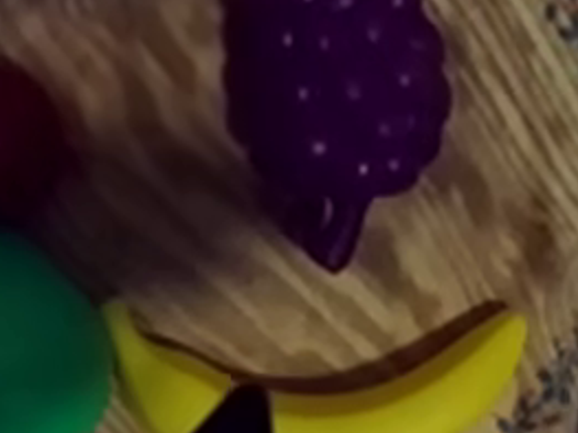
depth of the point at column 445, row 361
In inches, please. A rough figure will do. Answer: Around 12 in
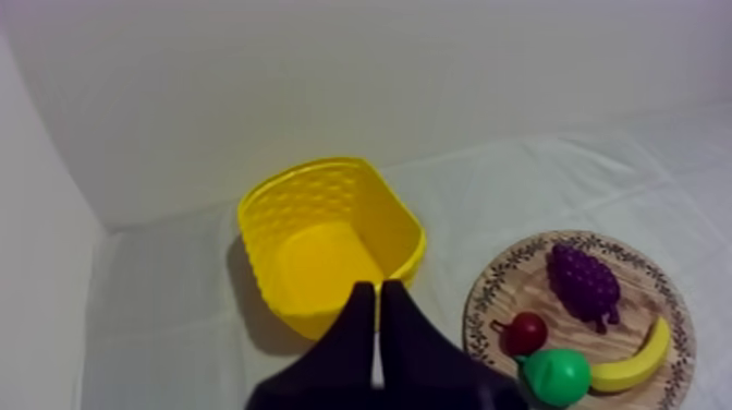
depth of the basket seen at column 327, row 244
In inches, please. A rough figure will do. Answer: Around 24 in
